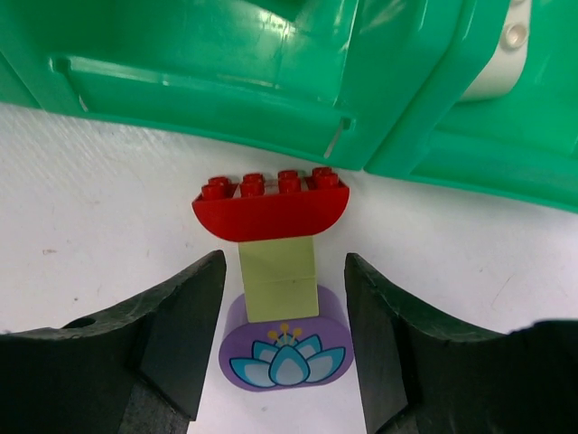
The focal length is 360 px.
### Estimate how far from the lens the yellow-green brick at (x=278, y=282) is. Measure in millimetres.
152mm

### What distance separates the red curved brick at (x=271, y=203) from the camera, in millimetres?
141mm

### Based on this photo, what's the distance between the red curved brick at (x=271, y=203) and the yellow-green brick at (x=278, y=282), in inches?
1.4in

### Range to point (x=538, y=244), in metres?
0.190m

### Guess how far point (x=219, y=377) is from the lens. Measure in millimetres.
203mm

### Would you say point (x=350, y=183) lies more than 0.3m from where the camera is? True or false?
false

